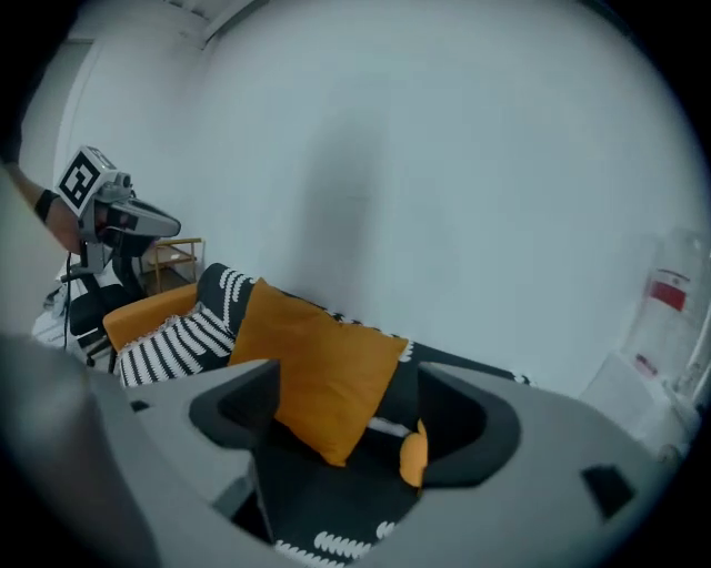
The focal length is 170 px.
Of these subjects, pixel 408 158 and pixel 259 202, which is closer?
pixel 408 158

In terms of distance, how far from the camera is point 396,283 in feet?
1.494

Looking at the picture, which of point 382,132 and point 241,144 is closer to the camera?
point 382,132

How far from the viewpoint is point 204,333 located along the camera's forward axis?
0.620 m

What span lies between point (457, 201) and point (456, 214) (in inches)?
1.29

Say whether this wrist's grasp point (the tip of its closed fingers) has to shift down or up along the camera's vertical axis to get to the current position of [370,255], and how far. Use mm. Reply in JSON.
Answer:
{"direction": "up", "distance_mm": 136}

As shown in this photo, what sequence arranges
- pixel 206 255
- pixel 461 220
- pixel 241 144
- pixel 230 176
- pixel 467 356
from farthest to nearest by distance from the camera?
pixel 206 255
pixel 230 176
pixel 241 144
pixel 467 356
pixel 461 220

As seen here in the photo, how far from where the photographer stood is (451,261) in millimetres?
381

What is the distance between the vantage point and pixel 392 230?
0.421m

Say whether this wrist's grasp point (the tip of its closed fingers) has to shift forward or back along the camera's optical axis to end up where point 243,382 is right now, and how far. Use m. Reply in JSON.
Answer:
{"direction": "back", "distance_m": 0.051}

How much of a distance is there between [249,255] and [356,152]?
0.593 m

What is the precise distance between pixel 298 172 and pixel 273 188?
121 mm

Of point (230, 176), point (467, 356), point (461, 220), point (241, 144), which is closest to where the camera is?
point (461, 220)

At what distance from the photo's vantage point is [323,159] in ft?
1.435

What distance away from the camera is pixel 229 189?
64.4 centimetres

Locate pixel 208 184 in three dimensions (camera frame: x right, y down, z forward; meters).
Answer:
(-0.800, -0.581, 0.717)

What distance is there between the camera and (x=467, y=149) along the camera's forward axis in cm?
28.8

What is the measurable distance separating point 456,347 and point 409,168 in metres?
0.511

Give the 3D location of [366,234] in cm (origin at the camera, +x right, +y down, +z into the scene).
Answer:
(5.3, -14.0, 45.4)

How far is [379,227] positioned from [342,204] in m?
0.129

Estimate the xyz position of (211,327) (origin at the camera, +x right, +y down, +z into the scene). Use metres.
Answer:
(-0.629, 0.200, 0.646)

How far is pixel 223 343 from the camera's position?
1.978ft

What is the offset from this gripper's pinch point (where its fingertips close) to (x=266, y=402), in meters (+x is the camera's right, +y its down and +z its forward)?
(-0.032, 0.003, -0.040)

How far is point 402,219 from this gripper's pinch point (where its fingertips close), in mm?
400

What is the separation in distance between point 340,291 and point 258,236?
418mm

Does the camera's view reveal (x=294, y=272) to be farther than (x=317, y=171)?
Yes

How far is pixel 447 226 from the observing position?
36.4 centimetres
